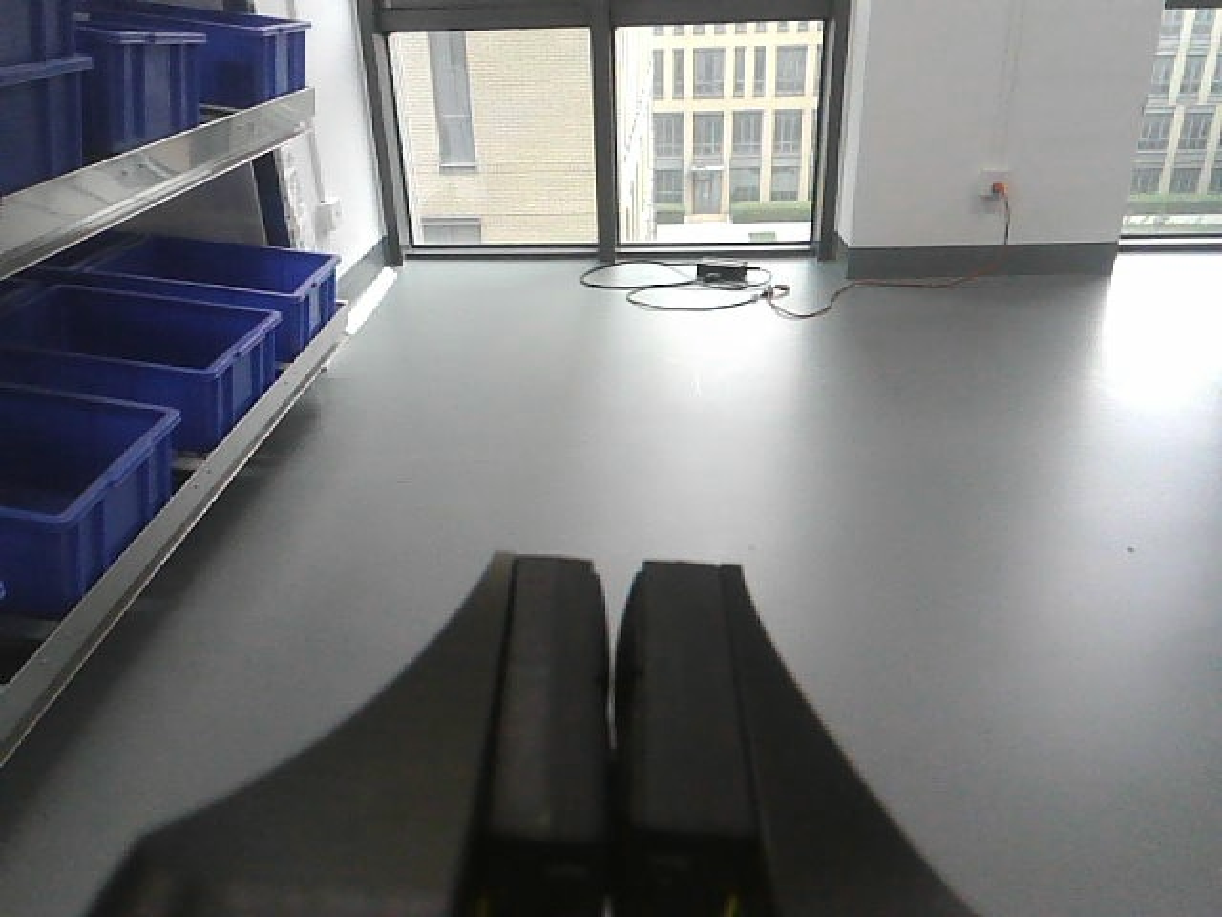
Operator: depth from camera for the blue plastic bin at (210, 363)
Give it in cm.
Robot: 198.2
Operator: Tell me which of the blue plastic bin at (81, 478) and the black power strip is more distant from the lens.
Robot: black power strip
